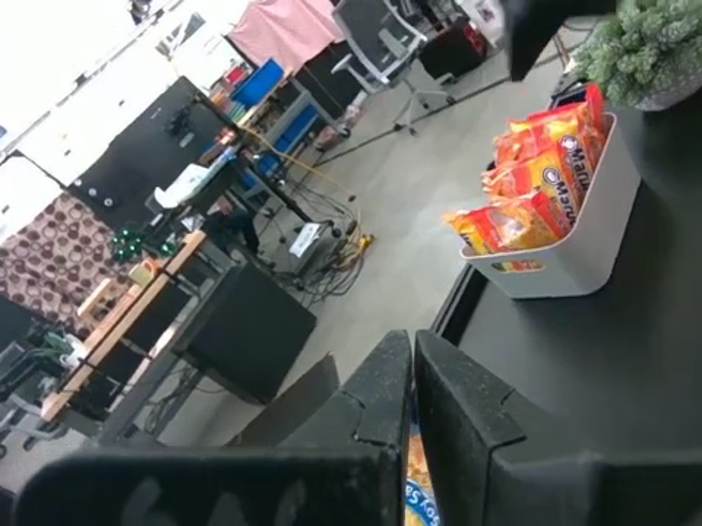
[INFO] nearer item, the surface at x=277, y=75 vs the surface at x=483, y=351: the surface at x=483, y=351
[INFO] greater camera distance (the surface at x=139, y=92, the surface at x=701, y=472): the surface at x=139, y=92
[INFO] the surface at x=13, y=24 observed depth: 4.12 meters
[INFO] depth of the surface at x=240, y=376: 2.57 meters
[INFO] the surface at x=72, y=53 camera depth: 4.39 meters
